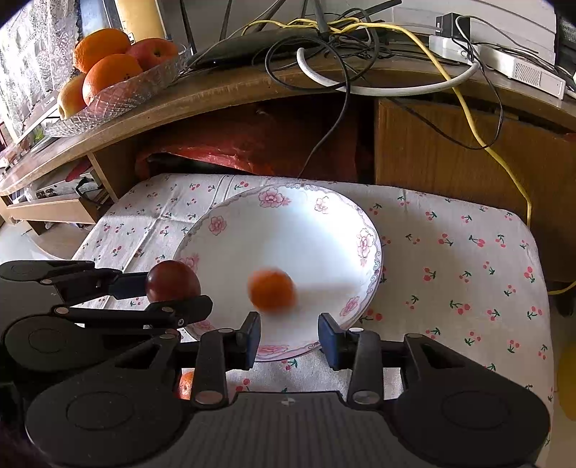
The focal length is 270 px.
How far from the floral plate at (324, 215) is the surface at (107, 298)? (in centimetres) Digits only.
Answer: 25.8
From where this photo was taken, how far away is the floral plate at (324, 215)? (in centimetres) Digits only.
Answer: 26.2
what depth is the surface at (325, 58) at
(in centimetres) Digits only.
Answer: 23.7
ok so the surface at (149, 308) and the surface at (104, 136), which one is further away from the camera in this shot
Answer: surface at (104, 136)
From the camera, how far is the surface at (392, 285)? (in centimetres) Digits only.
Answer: 21.3
